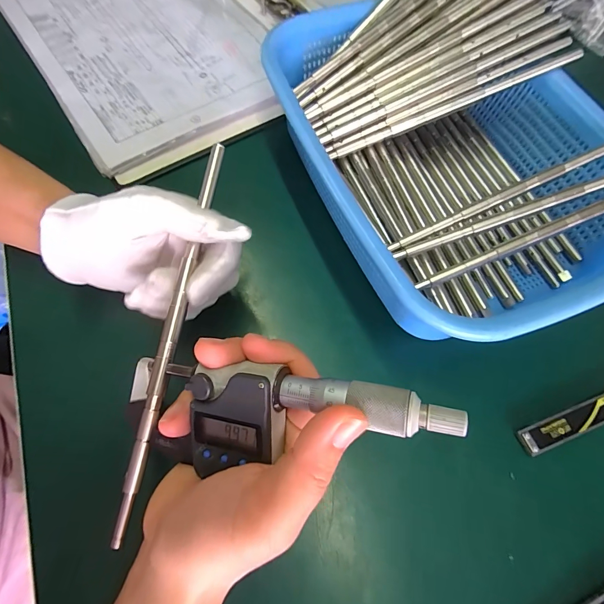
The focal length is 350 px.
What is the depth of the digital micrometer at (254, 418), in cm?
16.3
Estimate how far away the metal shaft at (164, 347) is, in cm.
19.0
